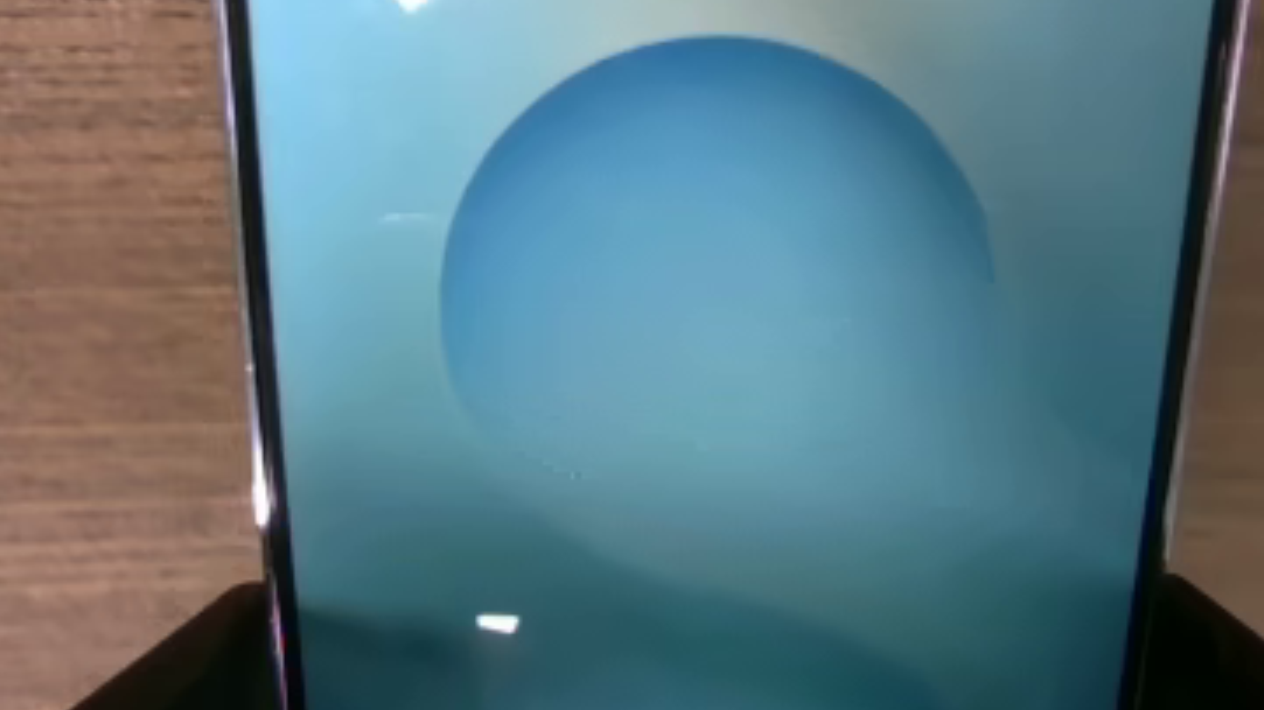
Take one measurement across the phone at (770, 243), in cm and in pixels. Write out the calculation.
Actual span ≈ 6.9 cm
Edges: (243, 243), (1206, 243)
Span in pixels = 1206 - 243 = 963 px
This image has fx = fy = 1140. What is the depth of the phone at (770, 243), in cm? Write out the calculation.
Distance from the camera = focal length × actual span / span in pixels = 1140 × 6.9 / 963 = 8.2 cm
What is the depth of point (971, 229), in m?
0.082
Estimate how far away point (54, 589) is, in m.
0.127
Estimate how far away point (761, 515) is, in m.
0.086
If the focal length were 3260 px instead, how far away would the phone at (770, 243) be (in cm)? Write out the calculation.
Distance from the camera = focal length × actual span / span in pixels = 3260 × 6.9 / 963 = 23.4 cm
